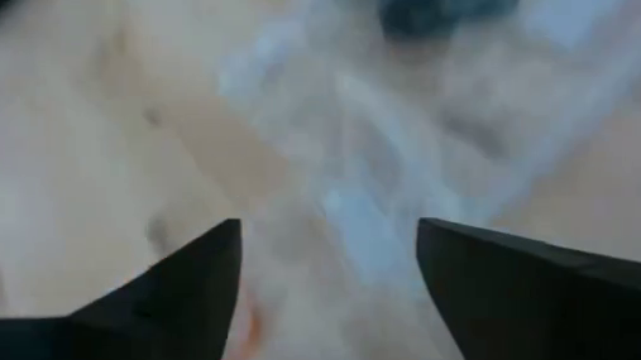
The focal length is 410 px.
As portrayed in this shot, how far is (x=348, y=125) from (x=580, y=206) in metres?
0.091

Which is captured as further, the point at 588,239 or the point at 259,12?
the point at 259,12

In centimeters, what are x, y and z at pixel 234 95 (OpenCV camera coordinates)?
(-4.6, -4.5, 21.4)

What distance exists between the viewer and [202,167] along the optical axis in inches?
7.98

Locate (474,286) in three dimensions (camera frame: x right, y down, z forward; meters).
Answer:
(0.030, 0.021, 0.083)

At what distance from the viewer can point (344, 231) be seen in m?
0.165

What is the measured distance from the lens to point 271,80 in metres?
0.209

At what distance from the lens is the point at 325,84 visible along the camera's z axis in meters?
0.196

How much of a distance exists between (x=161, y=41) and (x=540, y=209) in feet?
0.761

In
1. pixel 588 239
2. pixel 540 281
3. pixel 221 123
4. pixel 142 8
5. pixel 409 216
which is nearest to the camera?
pixel 540 281

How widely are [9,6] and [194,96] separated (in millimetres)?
285

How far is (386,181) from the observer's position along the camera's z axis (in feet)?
0.550

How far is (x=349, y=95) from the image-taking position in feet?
0.621

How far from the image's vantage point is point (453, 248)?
9.0 cm

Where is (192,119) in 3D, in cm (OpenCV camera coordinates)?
(-7.0, -3.3, 21.8)

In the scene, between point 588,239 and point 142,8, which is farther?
point 142,8

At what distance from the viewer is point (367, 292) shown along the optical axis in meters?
0.154

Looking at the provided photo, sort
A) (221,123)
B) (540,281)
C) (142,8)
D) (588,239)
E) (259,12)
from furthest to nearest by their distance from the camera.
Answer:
(142,8) > (259,12) > (221,123) > (588,239) > (540,281)

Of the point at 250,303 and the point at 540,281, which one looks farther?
the point at 250,303

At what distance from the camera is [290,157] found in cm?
18.8

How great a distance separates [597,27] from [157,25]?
0.795ft

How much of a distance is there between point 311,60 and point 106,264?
0.481 feet

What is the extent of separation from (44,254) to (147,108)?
0.100 m
